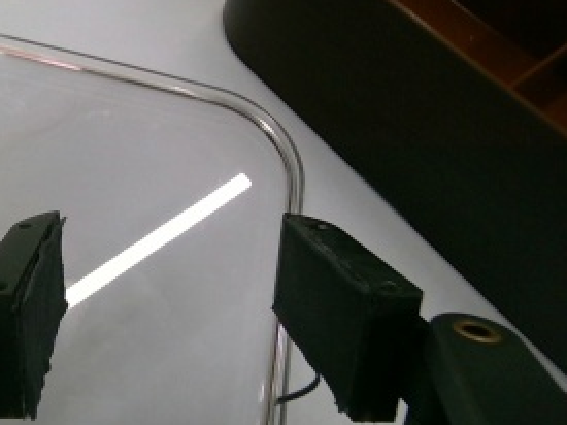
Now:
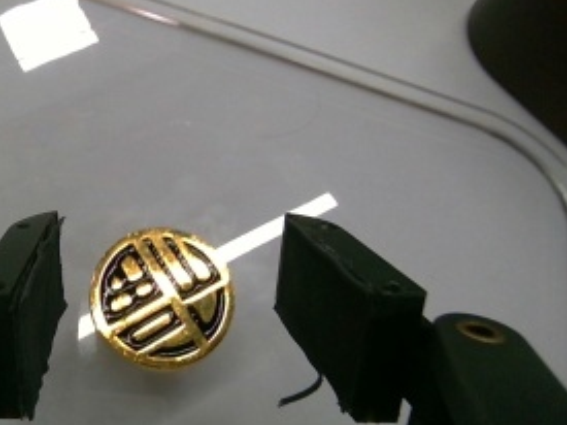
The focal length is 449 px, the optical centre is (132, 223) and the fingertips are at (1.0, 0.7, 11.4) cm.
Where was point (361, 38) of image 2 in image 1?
[128, 37]
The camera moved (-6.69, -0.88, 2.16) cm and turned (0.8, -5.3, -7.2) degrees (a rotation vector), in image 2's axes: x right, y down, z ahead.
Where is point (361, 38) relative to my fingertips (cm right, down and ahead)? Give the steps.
Match in image 1: (128, 37)
Lens distortion: small
Corrected for the turn = (128, 37) rotated by (-0.8, 5.3, 7.2) degrees = (192, 47)
Parallax in x = 192 - 361 = -169 px
Pixels from centre = 192 - 132 = 60 px
Depth = (focal length · move right - pixels from centre · move ahead) / parallax = (449 · (-6.69) - 60 · 2.16) / (-169) = (-3003.81 - 129.6) / (-169) = -3133.41 / (-169) = 18.5 cm
Right of the camera ≈ 9.6 cm
Down from the camera ≈ -7.7 cm
From the fingertips = (right, down, depth) - fingertips = (9.6, -7.7, 18.5) - (1.0, 0.7, 11.4) = (8.6, -8.4, 7.1) cm
Between the fingers? no
